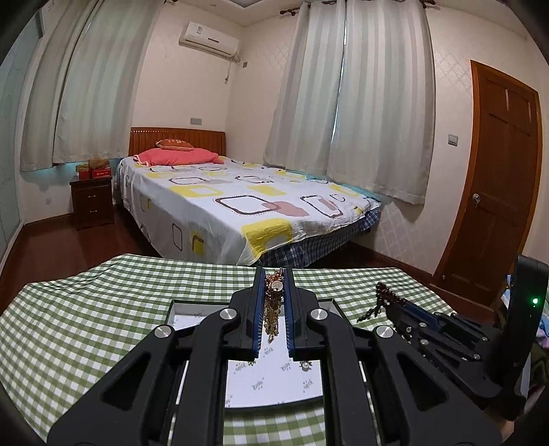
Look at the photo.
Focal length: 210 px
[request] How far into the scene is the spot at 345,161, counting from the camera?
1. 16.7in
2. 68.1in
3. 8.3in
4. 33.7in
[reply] 2
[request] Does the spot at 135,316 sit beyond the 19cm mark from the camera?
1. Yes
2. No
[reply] 1
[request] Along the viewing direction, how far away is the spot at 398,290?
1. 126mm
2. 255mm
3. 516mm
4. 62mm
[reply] 3
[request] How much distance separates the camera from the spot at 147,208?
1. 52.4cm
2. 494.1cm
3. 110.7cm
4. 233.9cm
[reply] 3
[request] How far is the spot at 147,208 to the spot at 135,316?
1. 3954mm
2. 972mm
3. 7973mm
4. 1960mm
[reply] 2
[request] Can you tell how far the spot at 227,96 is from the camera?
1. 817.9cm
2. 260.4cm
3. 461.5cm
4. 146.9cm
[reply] 2
